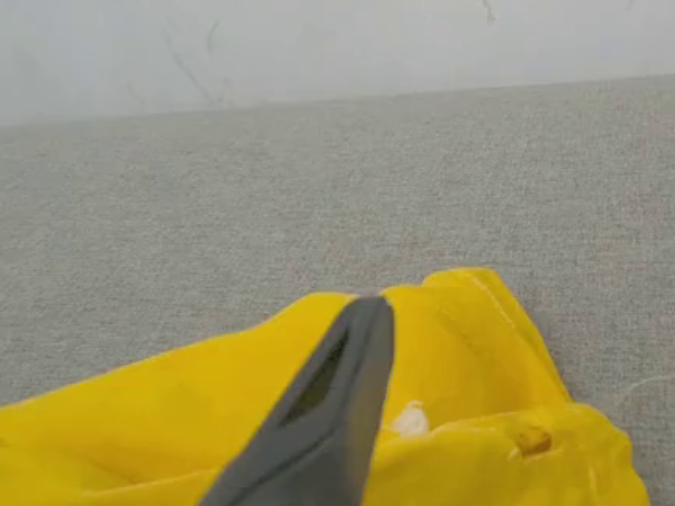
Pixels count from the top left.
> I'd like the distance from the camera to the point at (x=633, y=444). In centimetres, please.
about 21.0 cm
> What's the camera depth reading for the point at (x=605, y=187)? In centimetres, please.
about 31.3 cm
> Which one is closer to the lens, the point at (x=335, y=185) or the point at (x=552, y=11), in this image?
the point at (x=335, y=185)
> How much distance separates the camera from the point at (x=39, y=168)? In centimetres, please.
about 48.8 cm
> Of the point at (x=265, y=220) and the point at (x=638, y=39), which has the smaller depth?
the point at (x=265, y=220)
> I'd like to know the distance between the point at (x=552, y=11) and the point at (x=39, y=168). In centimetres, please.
about 34.6 cm
